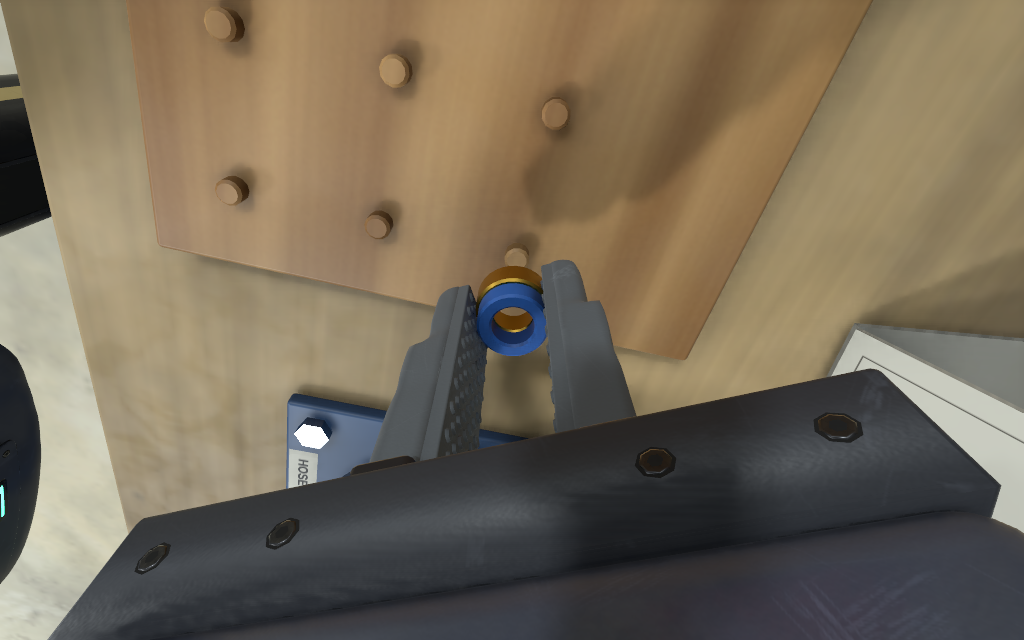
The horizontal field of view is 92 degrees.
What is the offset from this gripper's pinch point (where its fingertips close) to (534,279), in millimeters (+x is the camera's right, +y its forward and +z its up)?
(6, -9, 6)

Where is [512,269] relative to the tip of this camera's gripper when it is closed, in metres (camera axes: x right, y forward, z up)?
(0.000, -0.007, 0.009)

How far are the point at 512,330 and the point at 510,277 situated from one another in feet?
0.06

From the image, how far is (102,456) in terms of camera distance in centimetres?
147.7

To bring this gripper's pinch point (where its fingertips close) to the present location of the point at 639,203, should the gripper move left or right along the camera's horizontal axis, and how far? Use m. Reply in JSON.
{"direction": "right", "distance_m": 0.044}

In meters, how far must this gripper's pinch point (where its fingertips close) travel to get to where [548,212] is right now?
0.04

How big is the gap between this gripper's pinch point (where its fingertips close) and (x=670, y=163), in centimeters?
7.0

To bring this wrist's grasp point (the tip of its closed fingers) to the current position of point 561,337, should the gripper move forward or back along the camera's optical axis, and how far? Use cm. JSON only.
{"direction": "back", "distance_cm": 4.3}

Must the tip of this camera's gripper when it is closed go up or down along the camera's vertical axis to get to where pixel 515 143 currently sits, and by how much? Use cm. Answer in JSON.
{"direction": "up", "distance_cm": 5.2}

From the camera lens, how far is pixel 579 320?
0.377 feet

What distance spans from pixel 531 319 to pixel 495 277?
0.02 m

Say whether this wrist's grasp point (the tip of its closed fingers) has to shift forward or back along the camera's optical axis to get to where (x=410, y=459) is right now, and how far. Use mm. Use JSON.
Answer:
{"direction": "back", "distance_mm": 69}

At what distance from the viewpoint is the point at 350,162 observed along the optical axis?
0.543ft

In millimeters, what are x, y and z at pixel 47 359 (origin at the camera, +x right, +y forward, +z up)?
(-1219, 1297, -104)

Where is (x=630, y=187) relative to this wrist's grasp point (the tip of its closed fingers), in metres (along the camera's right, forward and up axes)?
(0.040, 0.012, 0.039)

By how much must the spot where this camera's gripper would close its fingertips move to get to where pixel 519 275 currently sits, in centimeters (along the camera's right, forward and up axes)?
(0.2, -1.0, 0.7)

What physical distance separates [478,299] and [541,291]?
0.062ft

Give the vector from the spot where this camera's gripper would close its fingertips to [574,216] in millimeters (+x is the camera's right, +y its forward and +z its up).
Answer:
(21, 18, 31)

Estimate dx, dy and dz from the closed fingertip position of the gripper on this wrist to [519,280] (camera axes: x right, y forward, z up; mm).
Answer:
(2, -12, 6)

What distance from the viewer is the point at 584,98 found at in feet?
0.51
